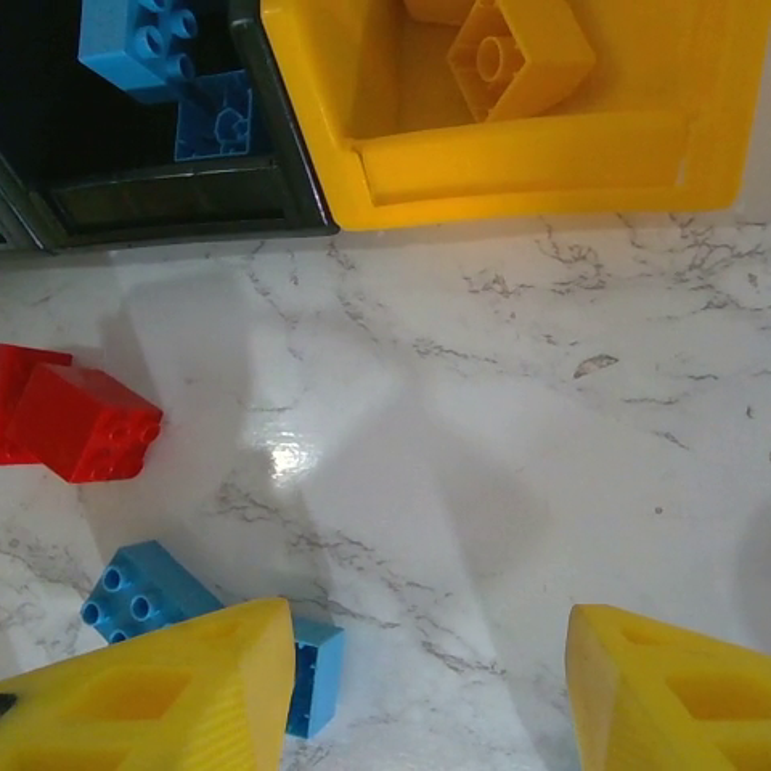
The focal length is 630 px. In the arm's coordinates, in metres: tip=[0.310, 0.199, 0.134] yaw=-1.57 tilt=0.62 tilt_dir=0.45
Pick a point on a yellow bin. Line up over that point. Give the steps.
Yellow bin: pixel (524, 161)
Spot straight below the gripper: (544, 543)
Gap right in the image ~ 0.003 m
Gap up in the image ~ 0.112 m
Image right, in the arm's axes = (cos(yaw), sin(yaw)) = (cos(-1.57), sin(-1.57)) = (0.001, -1.000)
Image up, in the arm's axes = (-sin(yaw), cos(yaw)) = (1.000, 0.001)
Move = gap right * image right + gap up * image up = 0.003 * (0.001, -1.000) + 0.112 * (1.000, 0.001) = (0.112, -0.003) m
Goal = tip + move = (0.310, 0.199) + (0.112, -0.003) = (0.422, 0.196) m
Distance to move = sqrt(0.112**2 + (-0.003)**2) = 0.112 m
Lined up to begin with (within 0.02 m)? 0.112 >= 0.02, so no
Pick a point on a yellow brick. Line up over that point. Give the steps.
Yellow brick: pixel (516, 55)
Spot straight below the gripper: (544, 543)
Gap right in the image ~ -0.001 m
Gap up in the image ~ 0.154 m
Image right, in the arm's axes = (cos(yaw), sin(yaw)) = (cos(-1.57), sin(-1.57)) = (0.001, -1.000)
Image up, in the arm's axes = (-sin(yaw), cos(yaw)) = (1.000, 0.001)
Move = gap right * image right + gap up * image up = -0.001 * (0.001, -1.000) + 0.154 * (1.000, 0.001) = (0.154, 0.001) m
Goal = tip + move = (0.310, 0.199) + (0.154, 0.001) = (0.464, 0.200) m
Distance to move = sqrt(0.154**2 + 0.001**2) = 0.154 m
Lined up to begin with (within 0.02 m)? 0.154 >= 0.02, so no
